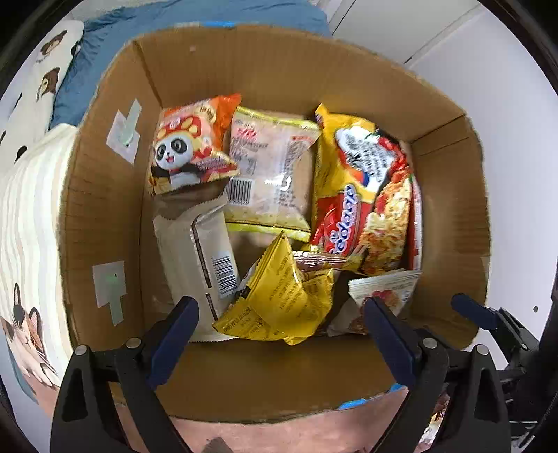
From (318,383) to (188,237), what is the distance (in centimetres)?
13.6

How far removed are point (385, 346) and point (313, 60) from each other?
0.647ft

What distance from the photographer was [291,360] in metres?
0.153

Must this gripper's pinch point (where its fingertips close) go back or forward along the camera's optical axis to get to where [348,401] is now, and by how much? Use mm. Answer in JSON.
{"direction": "back", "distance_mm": 33}

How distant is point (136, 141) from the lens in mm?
141

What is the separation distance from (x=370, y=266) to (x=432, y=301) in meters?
0.113

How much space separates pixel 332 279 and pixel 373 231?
62 millimetres

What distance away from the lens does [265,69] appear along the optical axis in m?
0.139

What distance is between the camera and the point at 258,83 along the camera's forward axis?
15.6 centimetres

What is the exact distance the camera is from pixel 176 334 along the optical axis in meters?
0.080

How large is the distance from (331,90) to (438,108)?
124 millimetres

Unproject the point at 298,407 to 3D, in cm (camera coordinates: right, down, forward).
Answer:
(1.1, 10.2, 9.6)

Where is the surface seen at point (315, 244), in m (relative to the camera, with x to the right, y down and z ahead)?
(0.030, 0.008, 0.179)

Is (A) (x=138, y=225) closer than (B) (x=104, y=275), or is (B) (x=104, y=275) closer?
(B) (x=104, y=275)

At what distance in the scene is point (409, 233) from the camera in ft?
0.643

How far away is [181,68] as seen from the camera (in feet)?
0.402

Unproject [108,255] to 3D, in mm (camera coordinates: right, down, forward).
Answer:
(-125, 15, 118)

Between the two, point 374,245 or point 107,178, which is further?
point 374,245

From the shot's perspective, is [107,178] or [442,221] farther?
[442,221]

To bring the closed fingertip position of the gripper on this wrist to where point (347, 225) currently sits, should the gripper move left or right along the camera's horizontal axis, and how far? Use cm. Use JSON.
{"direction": "right", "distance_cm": 5.6}

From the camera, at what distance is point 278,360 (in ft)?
0.499

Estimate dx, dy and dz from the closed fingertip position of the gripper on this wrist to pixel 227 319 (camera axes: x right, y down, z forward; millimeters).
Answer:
(-35, 22, 3)

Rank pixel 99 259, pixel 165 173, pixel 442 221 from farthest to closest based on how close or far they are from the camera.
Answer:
pixel 442 221 > pixel 165 173 > pixel 99 259

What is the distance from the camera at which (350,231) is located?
0.571ft

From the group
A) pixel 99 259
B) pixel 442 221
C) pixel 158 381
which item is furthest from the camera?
pixel 442 221

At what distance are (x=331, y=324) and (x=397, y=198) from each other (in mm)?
142

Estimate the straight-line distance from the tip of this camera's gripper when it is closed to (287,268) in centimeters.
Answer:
1.5
